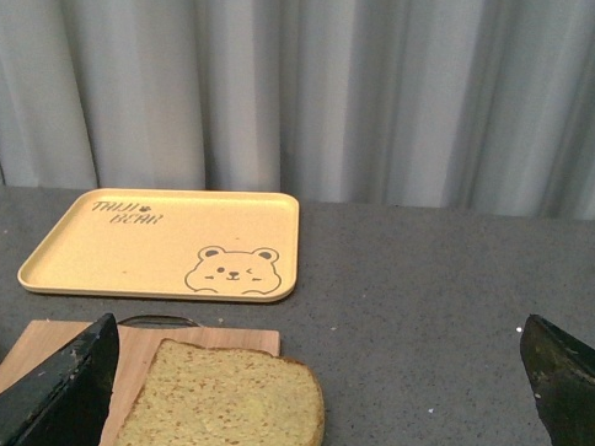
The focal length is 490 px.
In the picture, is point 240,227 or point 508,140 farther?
point 508,140

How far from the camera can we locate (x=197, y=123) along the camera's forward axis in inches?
26.71

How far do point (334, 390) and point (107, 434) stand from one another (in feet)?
0.613

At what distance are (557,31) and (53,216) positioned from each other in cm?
68.6

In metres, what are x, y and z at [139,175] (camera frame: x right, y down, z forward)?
(-0.232, -0.070, 0.706)

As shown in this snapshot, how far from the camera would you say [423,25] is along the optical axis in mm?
618

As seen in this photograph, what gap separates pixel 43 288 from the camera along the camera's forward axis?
51.1 centimetres

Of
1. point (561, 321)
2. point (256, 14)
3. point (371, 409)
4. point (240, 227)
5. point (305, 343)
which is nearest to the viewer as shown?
point (371, 409)

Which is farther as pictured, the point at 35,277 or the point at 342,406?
the point at 35,277

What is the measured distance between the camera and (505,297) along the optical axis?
543 mm

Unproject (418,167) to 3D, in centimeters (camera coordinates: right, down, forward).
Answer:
(17.0, -7.8, 70.2)

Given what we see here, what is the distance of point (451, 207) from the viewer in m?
0.730

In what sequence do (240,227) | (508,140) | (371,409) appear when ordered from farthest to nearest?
(508,140)
(240,227)
(371,409)

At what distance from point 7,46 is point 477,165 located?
2.128 ft

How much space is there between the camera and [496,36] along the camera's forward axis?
616 millimetres

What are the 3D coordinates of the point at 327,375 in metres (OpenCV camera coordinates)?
(0.026, 0.136, 0.440)

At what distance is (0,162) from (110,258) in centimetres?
30.9

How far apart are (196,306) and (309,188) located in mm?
299

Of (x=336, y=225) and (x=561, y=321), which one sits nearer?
(x=561, y=321)

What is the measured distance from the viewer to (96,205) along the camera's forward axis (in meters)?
0.682

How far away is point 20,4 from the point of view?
561 millimetres

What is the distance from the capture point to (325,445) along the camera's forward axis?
0.380 m

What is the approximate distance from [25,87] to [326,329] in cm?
49.6
